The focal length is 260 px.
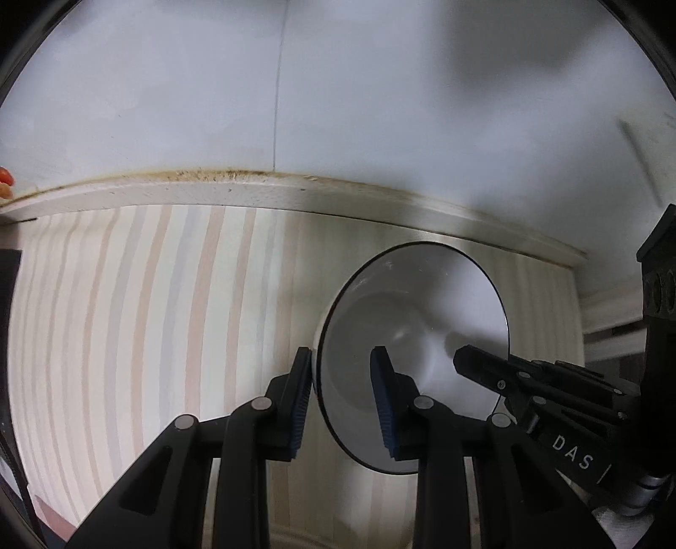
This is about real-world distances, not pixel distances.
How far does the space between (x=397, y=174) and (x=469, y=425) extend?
0.260 meters

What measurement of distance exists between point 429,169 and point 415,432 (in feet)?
0.850

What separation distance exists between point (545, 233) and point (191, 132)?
508 mm

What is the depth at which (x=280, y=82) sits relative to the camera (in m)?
0.158

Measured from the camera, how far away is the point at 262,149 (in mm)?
236

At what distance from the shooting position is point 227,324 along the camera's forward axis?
23.0cm

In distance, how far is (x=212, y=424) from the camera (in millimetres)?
67

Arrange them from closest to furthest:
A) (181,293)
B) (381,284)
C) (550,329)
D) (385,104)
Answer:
(381,284)
(385,104)
(181,293)
(550,329)

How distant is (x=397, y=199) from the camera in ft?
0.904

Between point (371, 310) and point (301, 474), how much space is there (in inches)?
7.34

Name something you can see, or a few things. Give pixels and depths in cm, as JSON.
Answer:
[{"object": "pale raised ledge", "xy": [295, 194], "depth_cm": 26.8}, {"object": "white bowl", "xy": [427, 304], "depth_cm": 15.1}, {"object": "striped wooden counter", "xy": [126, 317], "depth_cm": 20.4}]

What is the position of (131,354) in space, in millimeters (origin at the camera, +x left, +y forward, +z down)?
(217, 196, 72)

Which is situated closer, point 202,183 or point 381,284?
point 381,284

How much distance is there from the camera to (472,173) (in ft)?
0.784

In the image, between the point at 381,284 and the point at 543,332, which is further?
the point at 543,332

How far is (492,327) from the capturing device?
13.3 cm

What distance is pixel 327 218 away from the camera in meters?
0.281

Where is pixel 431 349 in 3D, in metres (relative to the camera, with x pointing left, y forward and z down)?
(-0.059, 0.154, 0.041)
